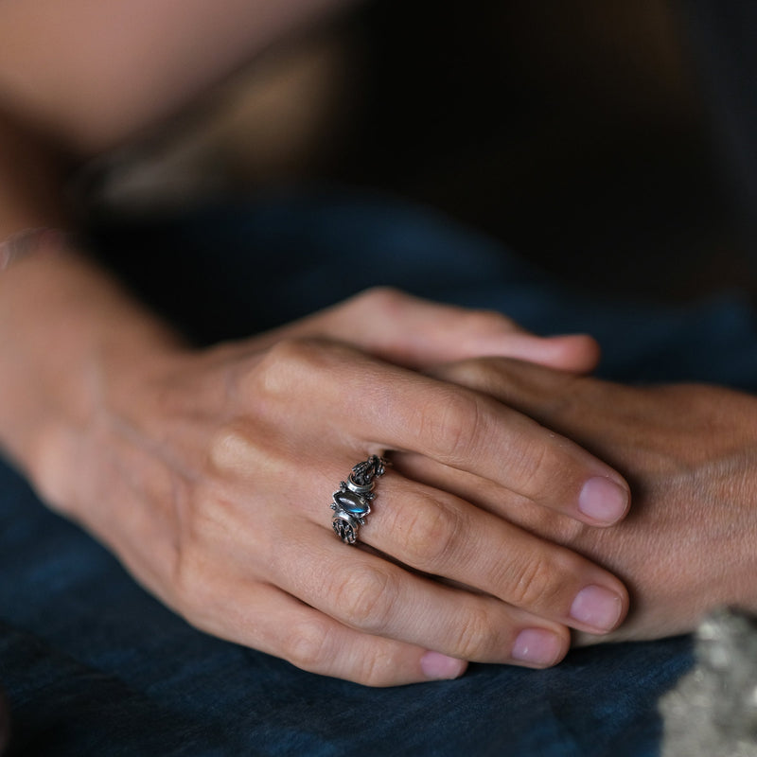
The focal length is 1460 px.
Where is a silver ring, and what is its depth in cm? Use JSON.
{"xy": [356, 498], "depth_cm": 32.5}
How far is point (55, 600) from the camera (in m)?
0.391
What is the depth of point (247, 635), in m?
0.343
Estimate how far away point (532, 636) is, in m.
0.325
